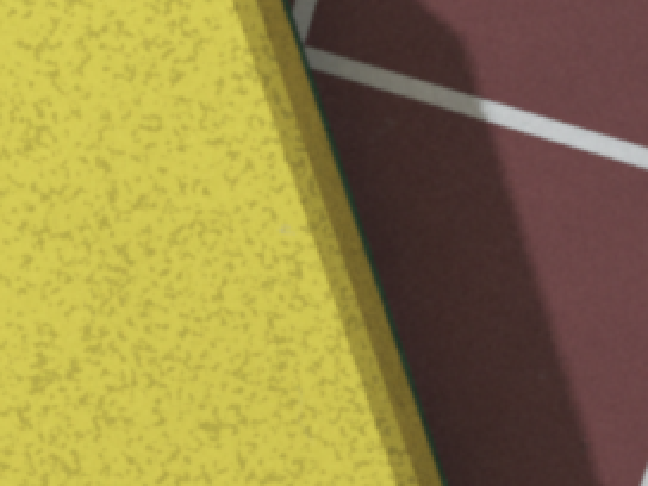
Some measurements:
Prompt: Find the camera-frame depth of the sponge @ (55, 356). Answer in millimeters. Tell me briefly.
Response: About 192 mm.

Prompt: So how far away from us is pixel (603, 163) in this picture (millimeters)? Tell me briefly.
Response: About 215 mm from the camera.

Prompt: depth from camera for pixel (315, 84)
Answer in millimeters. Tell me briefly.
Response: Looks like 212 mm.

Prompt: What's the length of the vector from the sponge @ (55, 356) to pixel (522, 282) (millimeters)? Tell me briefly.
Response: Roughly 60 mm in a straight line.

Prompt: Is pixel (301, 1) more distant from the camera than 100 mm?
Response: Yes.

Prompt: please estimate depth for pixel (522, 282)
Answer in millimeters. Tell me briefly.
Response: Looks like 219 mm.

